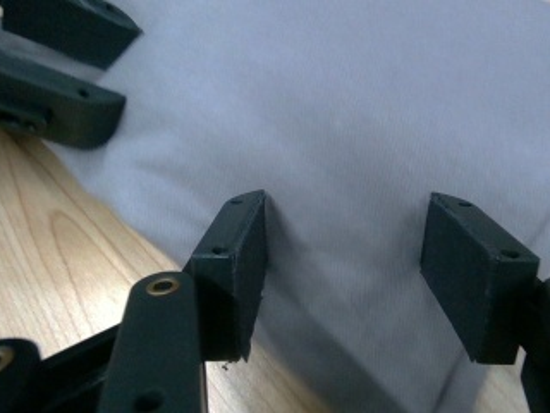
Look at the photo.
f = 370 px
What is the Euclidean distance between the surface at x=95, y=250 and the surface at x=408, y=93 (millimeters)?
123 mm.
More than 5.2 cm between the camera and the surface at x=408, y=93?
Yep.
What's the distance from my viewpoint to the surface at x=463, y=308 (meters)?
0.073 m.
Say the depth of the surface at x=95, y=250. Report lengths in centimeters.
13.9 cm.
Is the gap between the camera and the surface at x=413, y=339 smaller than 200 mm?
Yep.
